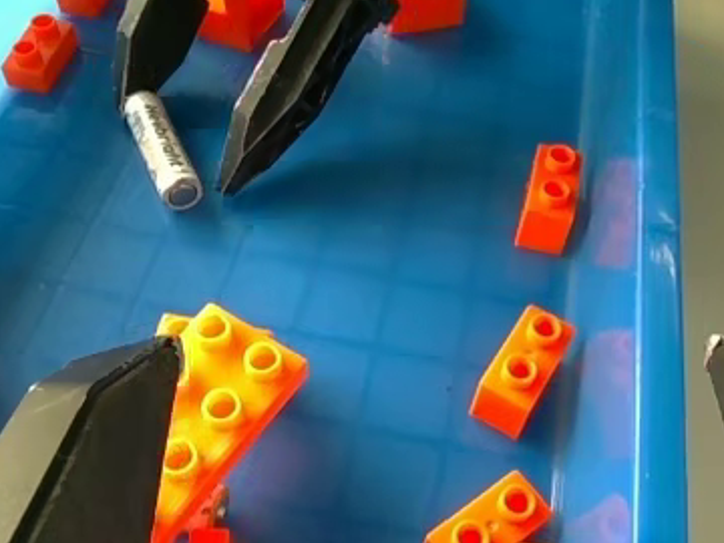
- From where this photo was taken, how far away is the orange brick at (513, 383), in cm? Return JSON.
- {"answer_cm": 20.4}
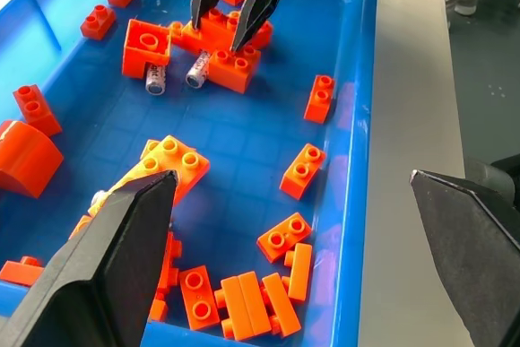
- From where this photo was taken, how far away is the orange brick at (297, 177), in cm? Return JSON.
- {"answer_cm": 21.7}
